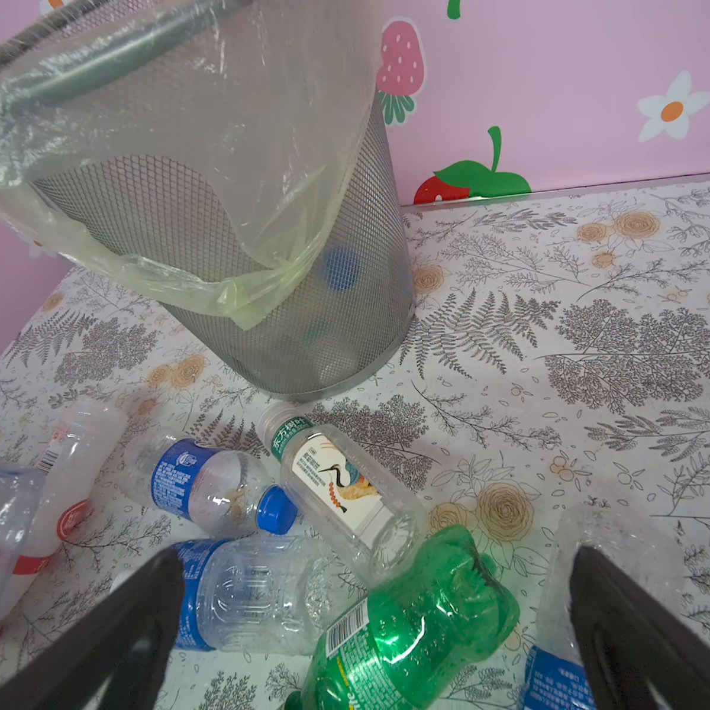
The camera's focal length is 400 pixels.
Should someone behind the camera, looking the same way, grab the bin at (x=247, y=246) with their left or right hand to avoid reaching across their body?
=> Left
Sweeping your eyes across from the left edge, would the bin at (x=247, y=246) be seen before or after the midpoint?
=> Before
